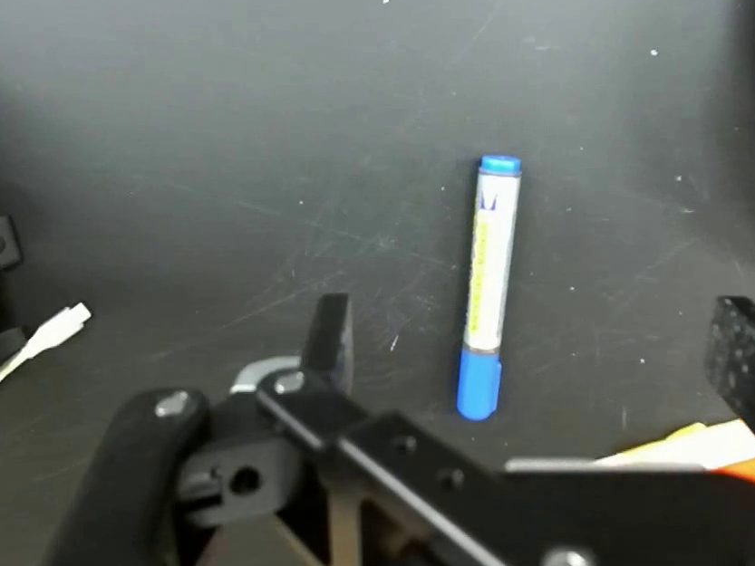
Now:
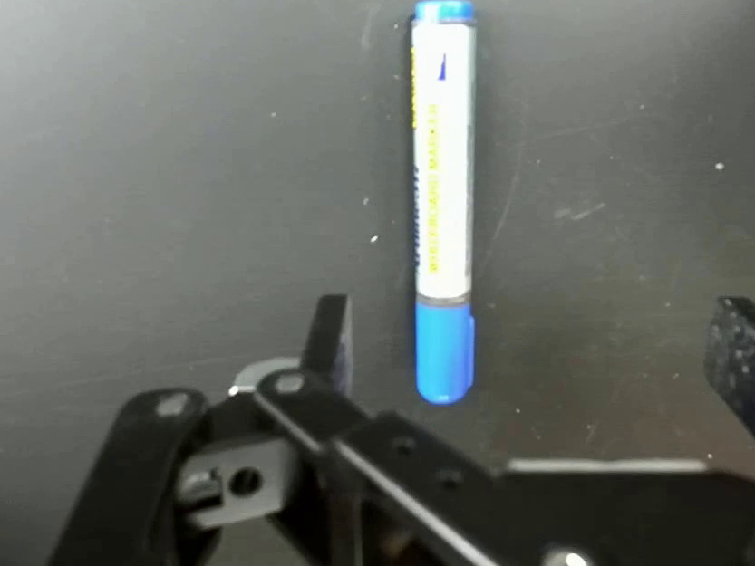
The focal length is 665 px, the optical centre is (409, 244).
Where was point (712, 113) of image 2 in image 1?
[663, 7]
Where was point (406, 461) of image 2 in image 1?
on the gripper
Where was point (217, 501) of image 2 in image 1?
on the gripper
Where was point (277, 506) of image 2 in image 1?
on the gripper
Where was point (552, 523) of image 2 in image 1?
on the gripper
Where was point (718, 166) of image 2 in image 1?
[654, 51]
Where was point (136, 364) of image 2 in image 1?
[170, 24]
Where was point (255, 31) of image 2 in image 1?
out of view
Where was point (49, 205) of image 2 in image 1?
out of view
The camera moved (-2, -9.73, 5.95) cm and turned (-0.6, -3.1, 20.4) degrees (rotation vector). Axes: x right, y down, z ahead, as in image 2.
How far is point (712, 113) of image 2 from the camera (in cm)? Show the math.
Same point in image 1: (663, 7)
Lens distortion: small
Corrected for the turn = (663, 7) rotated by (0.6, 3.1, -20.4) degrees = (602, -87)
Parallax in y = -87 - 113 = -200 px
Pixels from centre = -87 - 244 = -331 px
Depth = (focal length * move down - pixels from centre * move ahead) / parallax = (665 * (-9.73) - (-331) * 5.95) / (-200) = (-6470.45 - (-1969.45)) / (-200) = -4501 / (-200) = 22.5 cm
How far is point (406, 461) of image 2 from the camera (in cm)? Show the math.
Same point in image 1: it moves with the camera, so can't triangulate
Estimated depth ~ 8.8 cm
